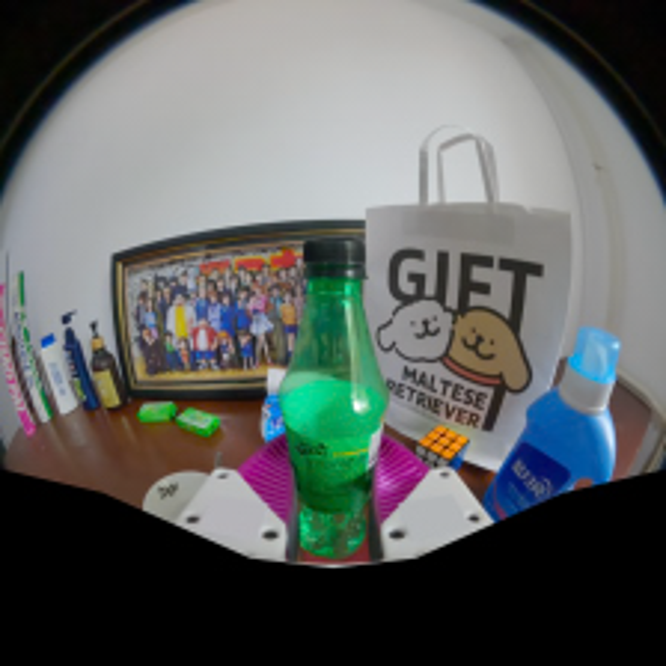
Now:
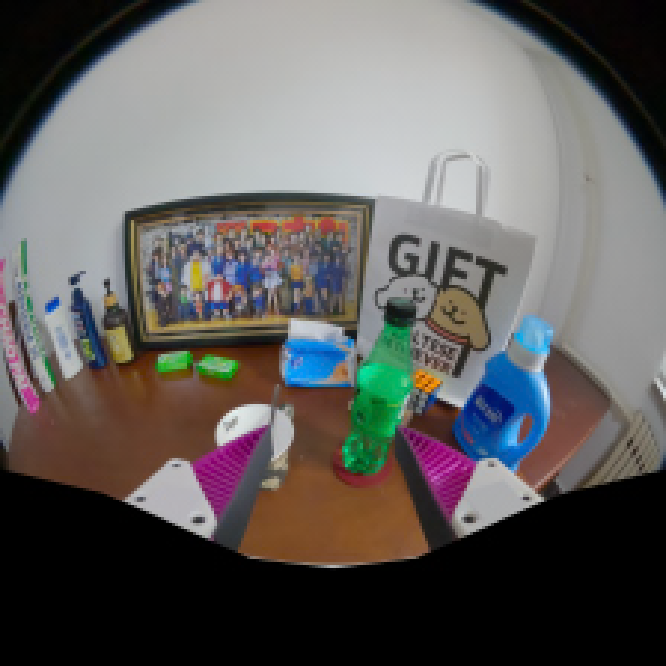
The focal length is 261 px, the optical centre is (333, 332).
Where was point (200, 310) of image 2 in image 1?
[186, 359]
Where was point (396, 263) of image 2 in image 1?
[398, 288]
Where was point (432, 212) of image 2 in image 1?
[433, 213]
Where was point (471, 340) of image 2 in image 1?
[506, 379]
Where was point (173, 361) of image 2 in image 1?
[155, 412]
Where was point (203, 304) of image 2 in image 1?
[188, 353]
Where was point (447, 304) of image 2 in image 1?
[469, 334]
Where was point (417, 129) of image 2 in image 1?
[413, 138]
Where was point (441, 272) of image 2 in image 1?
[456, 290]
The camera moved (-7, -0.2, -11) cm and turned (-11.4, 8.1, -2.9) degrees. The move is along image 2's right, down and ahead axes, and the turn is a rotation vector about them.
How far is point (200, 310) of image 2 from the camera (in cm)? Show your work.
Match in image 1: (186, 359)
Lens distortion: too large to triangulate
Depth by eye ~ 55.5 cm
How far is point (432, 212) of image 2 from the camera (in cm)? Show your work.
Match in image 1: (433, 213)
Lens distortion: too large to triangulate
Depth by eye ~ 38.3 cm
